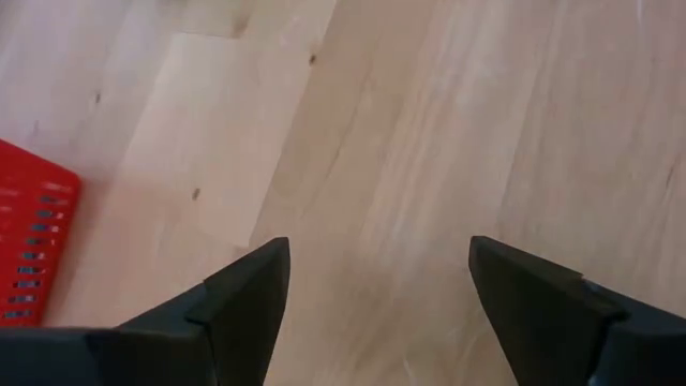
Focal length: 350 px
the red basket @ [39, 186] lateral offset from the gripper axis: left: 16cm
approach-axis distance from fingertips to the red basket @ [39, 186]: 7cm
